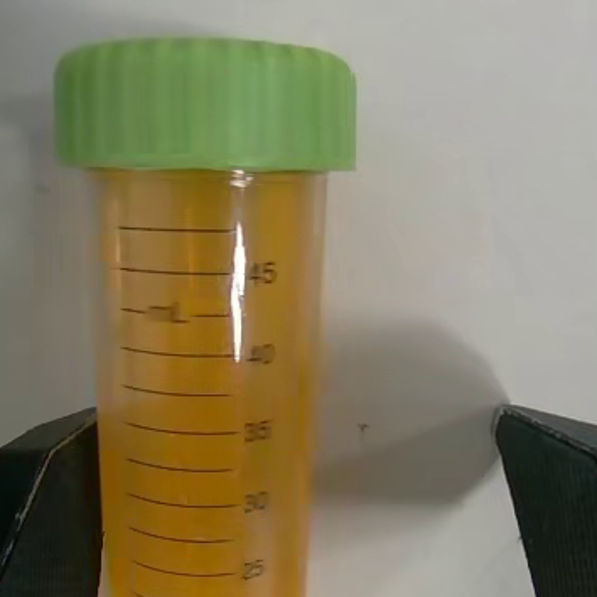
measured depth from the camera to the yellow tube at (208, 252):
7 centimetres.
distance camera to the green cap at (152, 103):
7 centimetres.
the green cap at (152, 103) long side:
3 centimetres.
